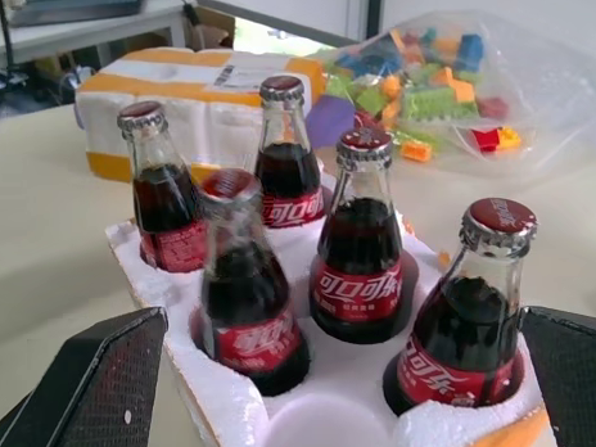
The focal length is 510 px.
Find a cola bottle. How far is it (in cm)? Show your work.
Position in the image: (457, 359)
Edges: (439, 400), (533, 215)
Size in pixels = √((533 − 439)² + (400 − 215)²) = 208 px
True size ≈ 9.4 cm
Distance = focal length × true size ÷ size in pixels = 510 × 9.4 ÷ 208 = 23.0 cm
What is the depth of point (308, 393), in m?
0.278
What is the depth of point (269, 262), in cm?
24.6
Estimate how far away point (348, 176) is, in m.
0.256
